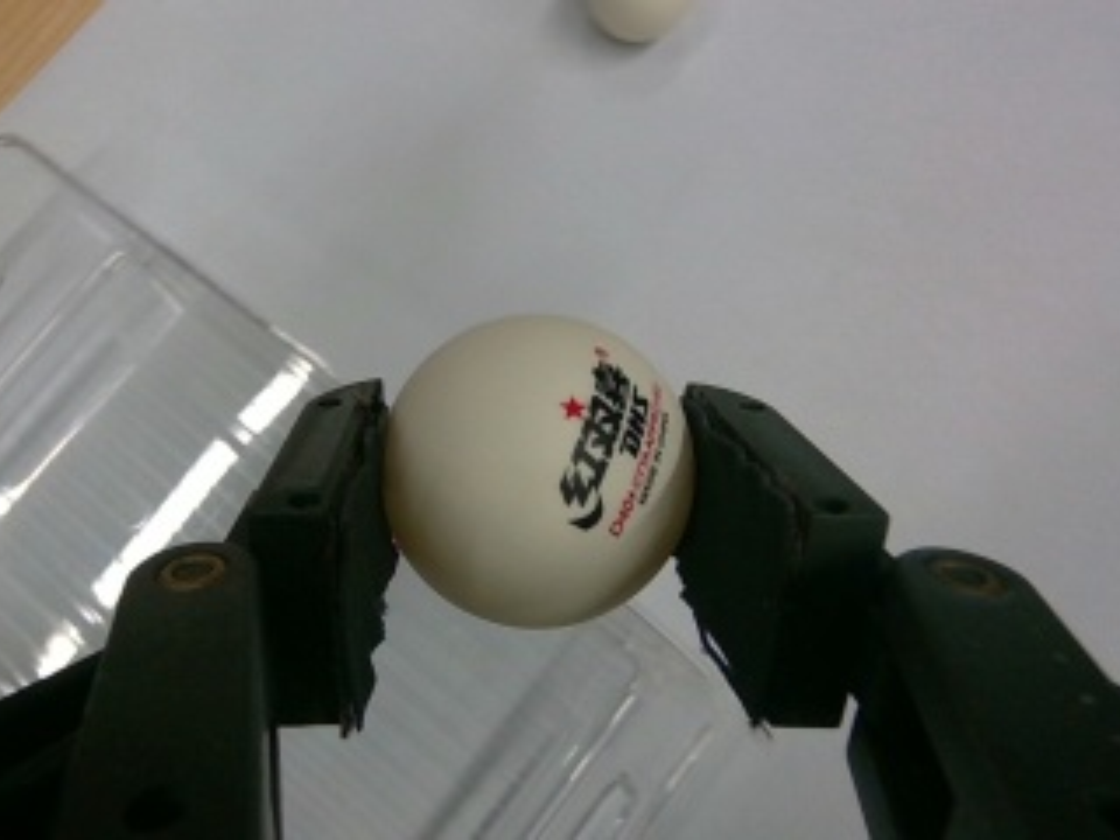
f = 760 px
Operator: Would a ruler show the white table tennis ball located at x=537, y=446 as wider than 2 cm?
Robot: Yes.
